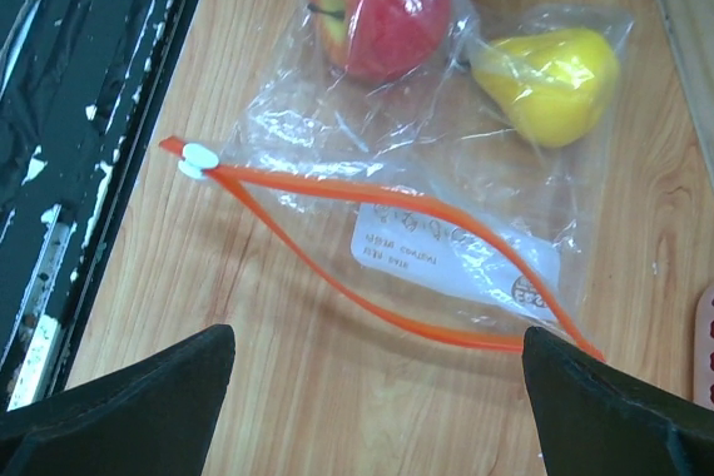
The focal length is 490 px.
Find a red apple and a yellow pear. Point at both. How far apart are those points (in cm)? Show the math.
Red apple: at (380, 28), depth ≈ 26.1 cm
Yellow pear: at (553, 79), depth ≈ 28.5 cm
Offset across the image ≈ 10.2 cm
Depth offset = 28.5 − 26.1 = 2.4 cm
Total distance = √(offset across the image² + depth offset²) = √(10.2² + 2.4²) = 10.5 cm
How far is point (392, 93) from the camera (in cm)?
32.3
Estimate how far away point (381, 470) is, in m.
0.29
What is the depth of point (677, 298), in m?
0.36
